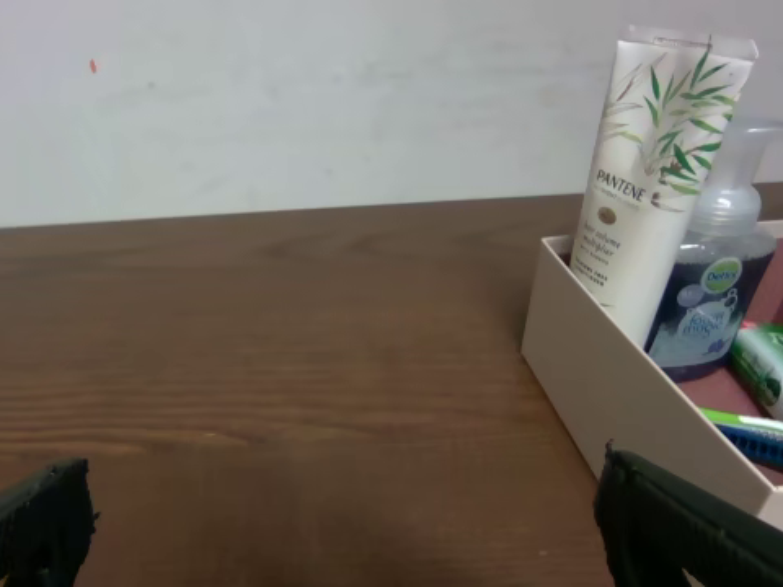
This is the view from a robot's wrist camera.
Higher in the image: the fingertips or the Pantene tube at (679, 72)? the Pantene tube at (679, 72)
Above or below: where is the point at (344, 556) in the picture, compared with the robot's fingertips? below
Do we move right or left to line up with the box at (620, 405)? right
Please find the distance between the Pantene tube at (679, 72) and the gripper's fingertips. 243 millimeters
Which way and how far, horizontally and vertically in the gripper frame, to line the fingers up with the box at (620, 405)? 138 millimeters to the right / 86 millimeters down
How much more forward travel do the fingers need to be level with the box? 133 millimeters
